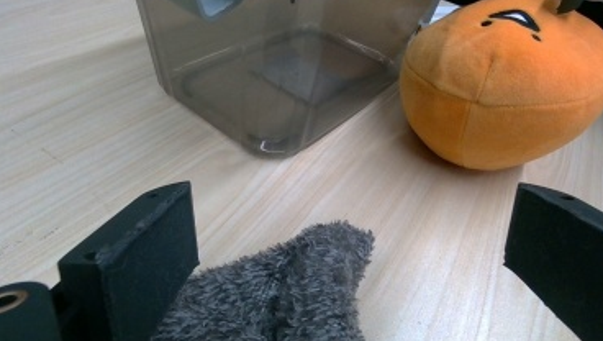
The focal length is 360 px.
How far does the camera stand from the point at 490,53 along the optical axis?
0.183 metres

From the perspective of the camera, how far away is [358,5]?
18.9 cm

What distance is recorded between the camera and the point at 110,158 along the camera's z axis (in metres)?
0.214

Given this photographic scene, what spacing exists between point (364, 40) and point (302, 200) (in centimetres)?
10.7

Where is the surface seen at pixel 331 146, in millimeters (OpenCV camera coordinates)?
(21, -16, 248)

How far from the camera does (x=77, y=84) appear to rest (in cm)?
26.0

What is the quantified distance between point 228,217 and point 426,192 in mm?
127

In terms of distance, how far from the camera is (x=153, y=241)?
0.075 m

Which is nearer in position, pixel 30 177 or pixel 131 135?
pixel 30 177

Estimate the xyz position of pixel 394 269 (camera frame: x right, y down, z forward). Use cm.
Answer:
(4.9, 5.2, 18.5)

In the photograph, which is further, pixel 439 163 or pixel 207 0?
pixel 439 163

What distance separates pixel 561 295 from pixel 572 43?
6.72 inches

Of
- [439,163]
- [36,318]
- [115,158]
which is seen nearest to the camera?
[36,318]

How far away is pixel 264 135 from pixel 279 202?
4.2 cm

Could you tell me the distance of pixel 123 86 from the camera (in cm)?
26.6

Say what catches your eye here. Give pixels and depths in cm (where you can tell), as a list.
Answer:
- plush (510, 79): 17.9 cm
- sock (292, 304): 12.9 cm
- clear plastic bin (284, 76)

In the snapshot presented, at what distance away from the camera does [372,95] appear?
0.289 metres

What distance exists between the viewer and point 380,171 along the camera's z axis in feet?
0.780
